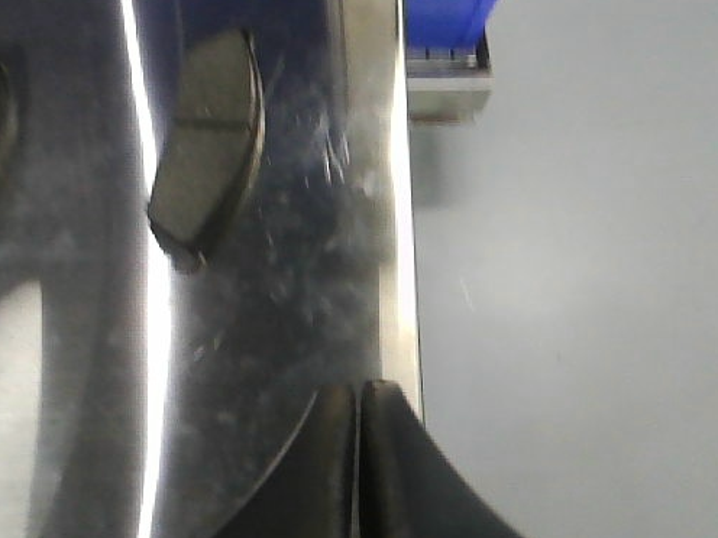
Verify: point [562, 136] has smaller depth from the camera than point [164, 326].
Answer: no
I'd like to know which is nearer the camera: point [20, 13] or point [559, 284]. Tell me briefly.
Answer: Point [20, 13], I think.
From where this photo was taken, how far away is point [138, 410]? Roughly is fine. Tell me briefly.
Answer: About 25 cm from the camera.
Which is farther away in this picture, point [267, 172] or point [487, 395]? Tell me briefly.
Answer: Point [487, 395], I'd say.
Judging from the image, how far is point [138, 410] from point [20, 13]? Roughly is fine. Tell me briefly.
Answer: Looks like 20 cm.
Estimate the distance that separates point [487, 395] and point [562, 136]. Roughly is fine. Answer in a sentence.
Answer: They're about 44 cm apart.
